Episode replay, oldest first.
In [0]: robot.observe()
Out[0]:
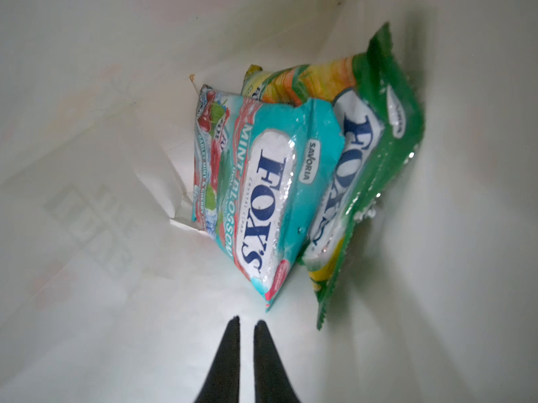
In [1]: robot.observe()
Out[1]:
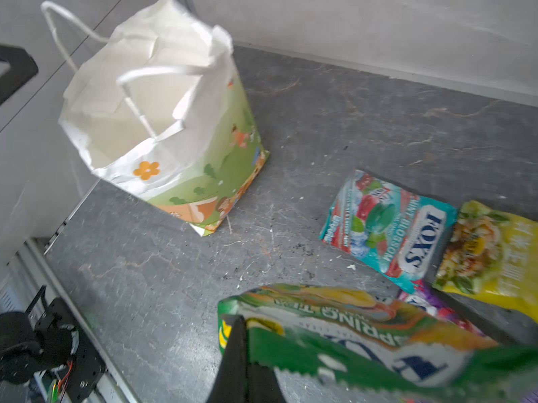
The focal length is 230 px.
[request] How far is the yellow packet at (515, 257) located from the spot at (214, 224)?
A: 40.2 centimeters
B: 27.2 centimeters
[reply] A
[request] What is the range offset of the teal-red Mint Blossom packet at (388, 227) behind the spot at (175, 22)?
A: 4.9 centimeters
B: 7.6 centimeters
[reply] B
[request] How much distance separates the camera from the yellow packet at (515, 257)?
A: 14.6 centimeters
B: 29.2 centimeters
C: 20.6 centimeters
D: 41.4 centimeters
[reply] B
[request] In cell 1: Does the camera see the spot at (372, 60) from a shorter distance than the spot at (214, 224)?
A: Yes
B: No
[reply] B
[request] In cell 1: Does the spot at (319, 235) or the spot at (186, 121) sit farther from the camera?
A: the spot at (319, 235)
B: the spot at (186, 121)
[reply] A
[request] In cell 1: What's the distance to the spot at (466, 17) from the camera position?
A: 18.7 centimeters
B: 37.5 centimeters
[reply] B
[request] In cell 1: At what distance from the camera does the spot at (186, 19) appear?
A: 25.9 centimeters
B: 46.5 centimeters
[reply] A
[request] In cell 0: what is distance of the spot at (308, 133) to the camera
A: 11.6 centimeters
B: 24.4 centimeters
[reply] A
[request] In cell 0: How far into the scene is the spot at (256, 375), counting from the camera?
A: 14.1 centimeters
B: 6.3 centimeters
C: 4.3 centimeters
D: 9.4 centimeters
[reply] B
